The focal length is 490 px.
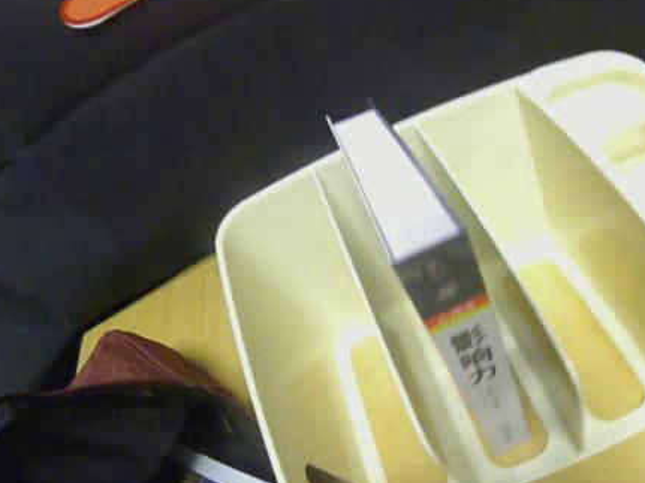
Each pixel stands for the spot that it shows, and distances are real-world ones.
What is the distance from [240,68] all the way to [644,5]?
0.48 meters

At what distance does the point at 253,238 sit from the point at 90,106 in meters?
0.26

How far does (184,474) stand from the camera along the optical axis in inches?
12.96

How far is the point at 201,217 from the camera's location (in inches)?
23.24

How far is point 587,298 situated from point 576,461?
6.22 inches

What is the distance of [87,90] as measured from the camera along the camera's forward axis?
0.43m

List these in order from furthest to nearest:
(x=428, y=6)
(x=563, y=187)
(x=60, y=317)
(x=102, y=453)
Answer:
(x=60, y=317)
(x=428, y=6)
(x=563, y=187)
(x=102, y=453)

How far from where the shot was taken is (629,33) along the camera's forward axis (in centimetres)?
47.3

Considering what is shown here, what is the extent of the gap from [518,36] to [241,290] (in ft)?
1.41

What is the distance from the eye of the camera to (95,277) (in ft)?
2.02

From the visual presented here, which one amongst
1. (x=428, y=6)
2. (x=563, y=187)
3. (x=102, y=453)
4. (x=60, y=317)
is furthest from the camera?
(x=60, y=317)

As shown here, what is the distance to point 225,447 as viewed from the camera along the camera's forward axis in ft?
1.13

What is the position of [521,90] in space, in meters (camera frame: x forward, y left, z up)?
(0.307, -0.132, 0.128)

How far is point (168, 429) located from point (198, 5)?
409 mm

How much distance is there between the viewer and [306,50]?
449mm

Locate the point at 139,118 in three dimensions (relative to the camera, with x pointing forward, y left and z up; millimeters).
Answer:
(468, 192, 152)

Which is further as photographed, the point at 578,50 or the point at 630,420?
the point at 578,50

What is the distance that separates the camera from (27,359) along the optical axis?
2.159 ft

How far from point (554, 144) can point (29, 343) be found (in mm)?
760

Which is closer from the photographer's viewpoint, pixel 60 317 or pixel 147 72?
pixel 147 72

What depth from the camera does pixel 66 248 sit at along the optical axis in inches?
22.41

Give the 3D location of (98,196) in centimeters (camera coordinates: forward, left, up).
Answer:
(52.7, 26.5, 7.1)

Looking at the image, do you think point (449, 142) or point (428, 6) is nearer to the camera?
point (449, 142)
